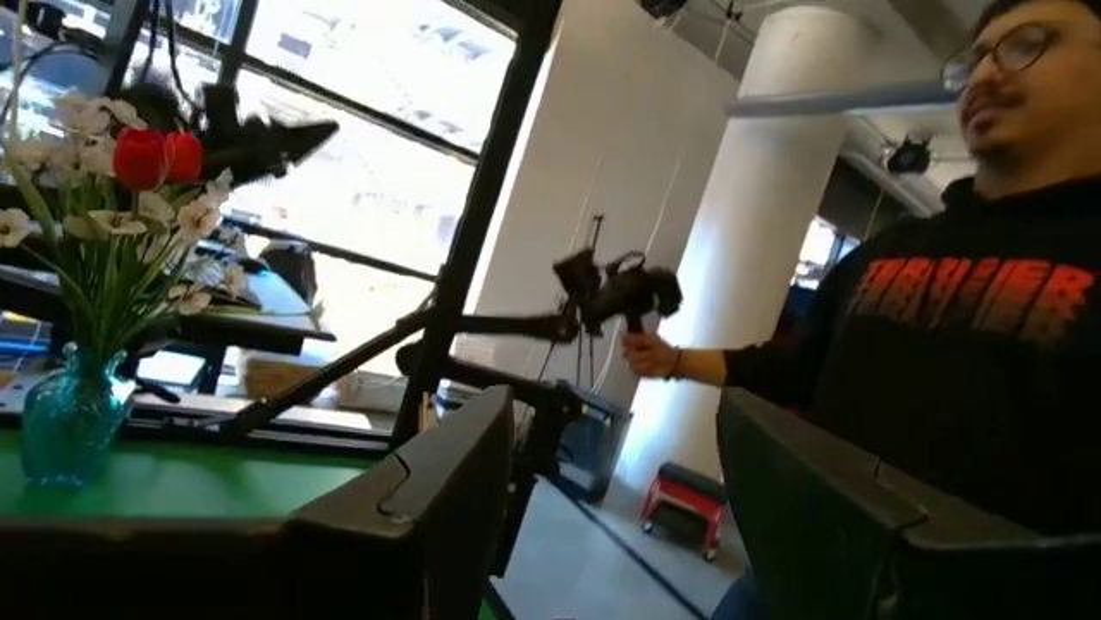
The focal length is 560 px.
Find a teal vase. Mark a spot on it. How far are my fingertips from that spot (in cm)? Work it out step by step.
Where the fingertips would meet: pixel (607, 413), depth ≈ 11.0 cm
Teal vase: pixel (78, 403), depth ≈ 50.5 cm
Forward = object depth - fingertip depth = 50.5 - 11.0 = 39.5 cm
Right of the fingertips ≈ -44.8 cm
Down from the fingertips ≈ 6.2 cm
Distance = sqrt(forward^2 + right^2 + down^2) = sqrt(39.5^2 + (-44.8)^2 + 6.2^2) = 60.0 cm
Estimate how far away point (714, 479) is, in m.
3.12
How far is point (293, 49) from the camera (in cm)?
282.9
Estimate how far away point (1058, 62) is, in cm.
57.1
